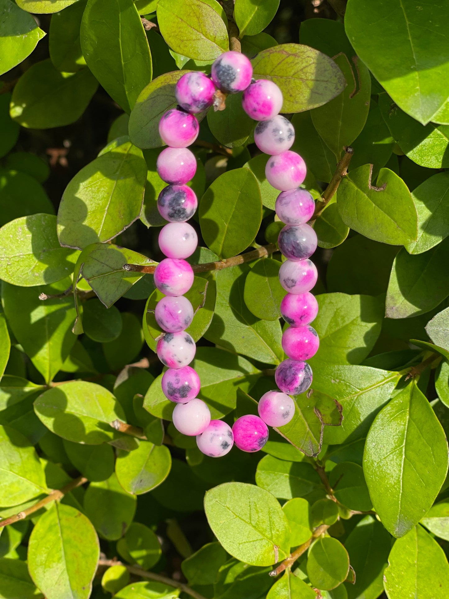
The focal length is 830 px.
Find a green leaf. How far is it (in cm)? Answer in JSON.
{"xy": [103, 198], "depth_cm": 18.0}
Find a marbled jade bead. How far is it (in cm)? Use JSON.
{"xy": [231, 72], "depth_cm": 15.3}
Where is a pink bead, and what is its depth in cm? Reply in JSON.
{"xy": [285, 171], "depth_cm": 16.0}
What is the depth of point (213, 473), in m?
0.22
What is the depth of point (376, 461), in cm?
17.9
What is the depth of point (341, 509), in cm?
19.6
